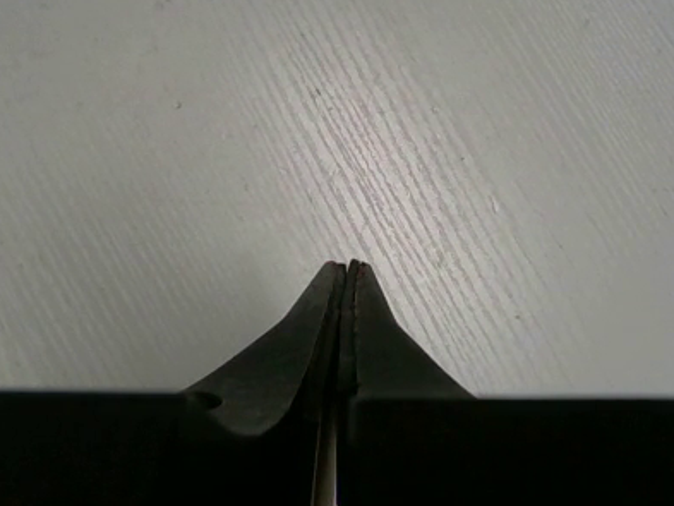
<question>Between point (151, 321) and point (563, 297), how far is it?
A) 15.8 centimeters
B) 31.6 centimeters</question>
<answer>A</answer>
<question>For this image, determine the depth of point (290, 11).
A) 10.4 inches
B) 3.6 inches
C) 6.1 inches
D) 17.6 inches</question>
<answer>A</answer>
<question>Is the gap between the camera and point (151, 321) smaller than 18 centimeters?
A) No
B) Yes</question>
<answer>A</answer>
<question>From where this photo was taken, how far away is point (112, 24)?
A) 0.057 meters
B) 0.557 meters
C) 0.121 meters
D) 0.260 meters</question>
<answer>D</answer>
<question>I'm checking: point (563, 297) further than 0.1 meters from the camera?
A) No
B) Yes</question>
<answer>B</answer>
